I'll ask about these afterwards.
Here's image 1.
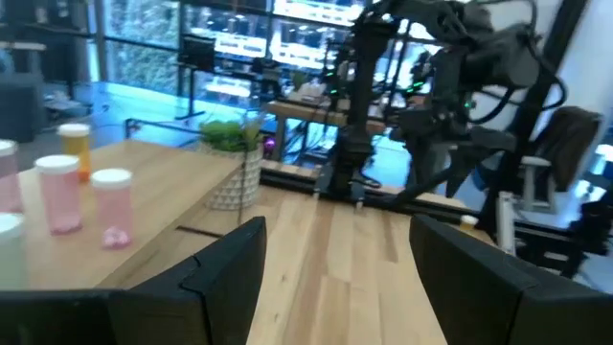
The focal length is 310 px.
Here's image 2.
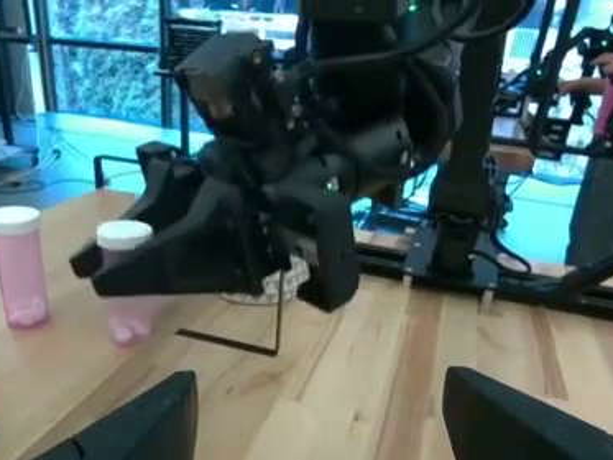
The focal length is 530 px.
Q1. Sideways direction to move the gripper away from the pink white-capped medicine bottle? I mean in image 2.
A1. right

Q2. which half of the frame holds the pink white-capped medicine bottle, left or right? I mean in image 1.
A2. left

